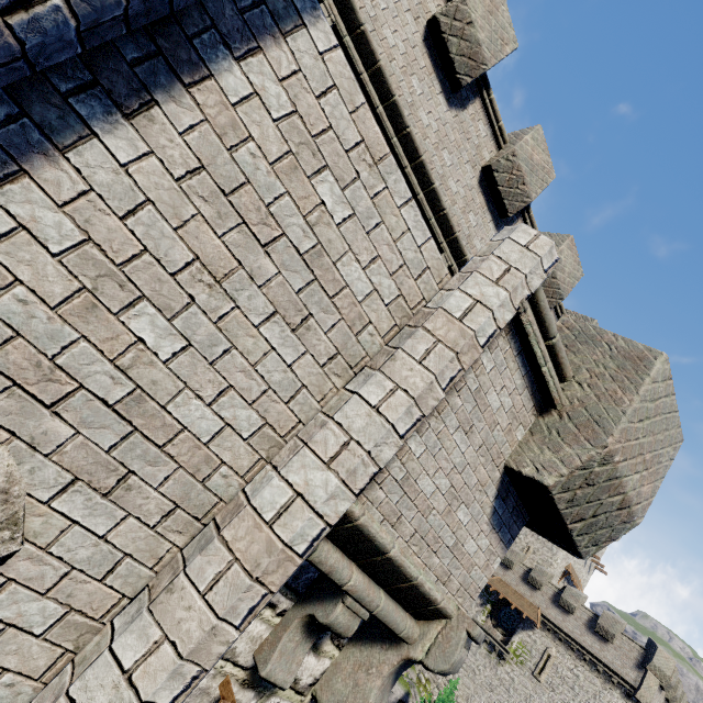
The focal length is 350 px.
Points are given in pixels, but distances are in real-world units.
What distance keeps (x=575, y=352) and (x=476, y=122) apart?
6631 millimetres

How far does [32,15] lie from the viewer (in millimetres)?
1393

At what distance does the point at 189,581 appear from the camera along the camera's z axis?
6.59 feet

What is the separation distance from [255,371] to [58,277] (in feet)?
3.83

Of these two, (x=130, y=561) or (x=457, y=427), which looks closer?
(x=130, y=561)

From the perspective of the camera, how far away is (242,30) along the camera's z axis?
2.10 m

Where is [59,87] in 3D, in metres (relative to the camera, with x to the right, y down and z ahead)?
(-1.44, -1.30, 1.73)

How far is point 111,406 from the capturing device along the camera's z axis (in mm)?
2018

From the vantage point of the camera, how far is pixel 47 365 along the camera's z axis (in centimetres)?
185

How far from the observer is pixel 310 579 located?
116 inches

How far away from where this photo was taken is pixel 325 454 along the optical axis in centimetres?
231

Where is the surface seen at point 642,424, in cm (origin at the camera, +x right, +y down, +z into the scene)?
(268, 67, 325)

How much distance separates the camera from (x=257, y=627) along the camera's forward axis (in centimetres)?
275

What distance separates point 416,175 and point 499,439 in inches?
245

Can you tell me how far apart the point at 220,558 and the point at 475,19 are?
31.9 ft

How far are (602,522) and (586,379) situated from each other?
4.52 ft

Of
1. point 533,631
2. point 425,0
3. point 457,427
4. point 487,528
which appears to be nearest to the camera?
point 457,427

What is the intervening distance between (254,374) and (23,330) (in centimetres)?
121

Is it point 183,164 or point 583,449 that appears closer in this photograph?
point 183,164

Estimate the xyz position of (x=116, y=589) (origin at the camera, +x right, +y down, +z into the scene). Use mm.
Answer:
(-1441, 1461, 2160)

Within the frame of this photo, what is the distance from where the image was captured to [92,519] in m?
2.04

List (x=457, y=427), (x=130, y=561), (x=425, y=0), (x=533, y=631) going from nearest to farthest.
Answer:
(x=130, y=561) → (x=457, y=427) → (x=425, y=0) → (x=533, y=631)

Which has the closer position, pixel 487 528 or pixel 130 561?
pixel 130 561
